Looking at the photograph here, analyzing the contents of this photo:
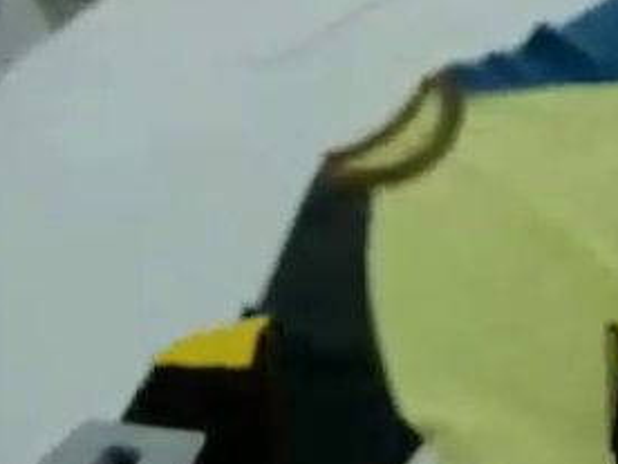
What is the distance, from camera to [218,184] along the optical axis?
16.65 inches

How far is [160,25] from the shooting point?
2.177ft

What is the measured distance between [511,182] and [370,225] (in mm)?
107

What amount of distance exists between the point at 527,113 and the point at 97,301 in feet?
1.320

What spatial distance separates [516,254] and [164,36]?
570 mm

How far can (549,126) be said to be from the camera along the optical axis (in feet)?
1.092

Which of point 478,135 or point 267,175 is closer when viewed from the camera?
point 478,135

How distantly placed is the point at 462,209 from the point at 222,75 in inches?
13.03

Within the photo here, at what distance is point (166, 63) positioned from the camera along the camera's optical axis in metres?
0.584

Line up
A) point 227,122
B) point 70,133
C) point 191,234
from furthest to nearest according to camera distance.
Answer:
point 70,133, point 227,122, point 191,234

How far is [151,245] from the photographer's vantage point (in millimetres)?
408

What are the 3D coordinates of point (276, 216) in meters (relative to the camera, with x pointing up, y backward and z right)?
(0.012, -0.380, -0.026)

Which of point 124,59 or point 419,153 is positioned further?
point 124,59

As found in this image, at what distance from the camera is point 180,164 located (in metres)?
0.456

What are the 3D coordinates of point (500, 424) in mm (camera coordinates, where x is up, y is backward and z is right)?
(-113, -238, 98)

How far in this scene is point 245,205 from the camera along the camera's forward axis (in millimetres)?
398

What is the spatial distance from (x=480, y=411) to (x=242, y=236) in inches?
8.65

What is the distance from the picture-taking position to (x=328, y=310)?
0.315 meters

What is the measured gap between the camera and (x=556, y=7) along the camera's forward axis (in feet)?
1.365

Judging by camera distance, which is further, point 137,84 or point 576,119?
point 137,84

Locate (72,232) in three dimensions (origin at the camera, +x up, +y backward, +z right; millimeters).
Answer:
(-13, -455, -248)

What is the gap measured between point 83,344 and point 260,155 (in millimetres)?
235

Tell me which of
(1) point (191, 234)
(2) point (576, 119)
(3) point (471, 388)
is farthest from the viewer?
(1) point (191, 234)
